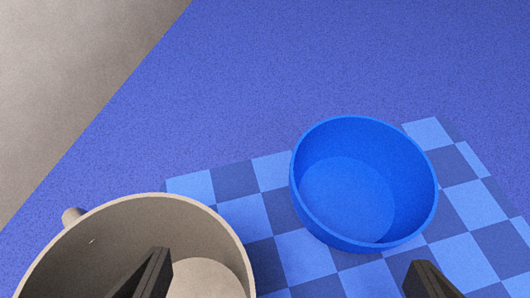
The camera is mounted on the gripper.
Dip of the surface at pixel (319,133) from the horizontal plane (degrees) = 87
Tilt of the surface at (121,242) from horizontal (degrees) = 88
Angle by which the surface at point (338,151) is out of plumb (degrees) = 22
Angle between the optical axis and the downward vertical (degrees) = 31
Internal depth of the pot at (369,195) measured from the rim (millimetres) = 50
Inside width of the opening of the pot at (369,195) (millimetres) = 103
